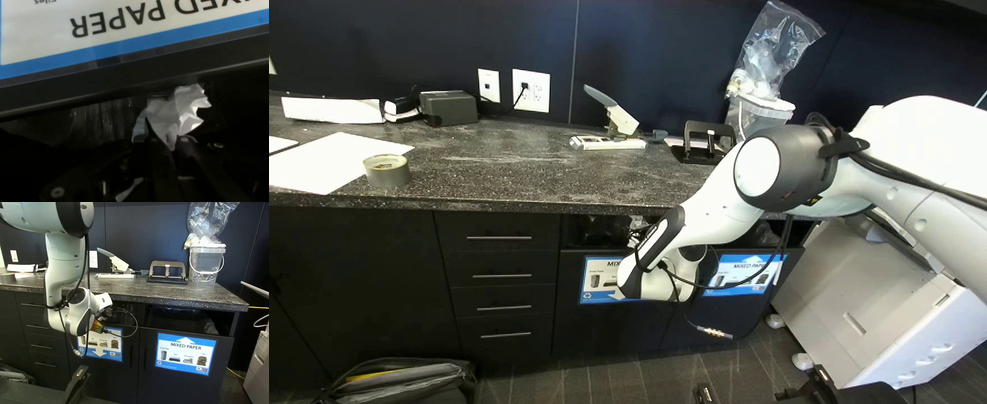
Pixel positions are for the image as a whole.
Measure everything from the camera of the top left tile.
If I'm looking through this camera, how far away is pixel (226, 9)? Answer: Approximately 14.7cm.
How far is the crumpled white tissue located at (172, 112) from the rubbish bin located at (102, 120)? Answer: My estimate is 37.2cm.
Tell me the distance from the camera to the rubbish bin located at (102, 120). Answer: 50.1cm from the camera.
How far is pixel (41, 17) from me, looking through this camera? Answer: The camera is 15.0cm from pixel (41, 17).
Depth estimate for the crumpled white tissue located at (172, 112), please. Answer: Close to 14.7cm.
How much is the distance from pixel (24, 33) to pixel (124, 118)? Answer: Estimated: 37.3cm.
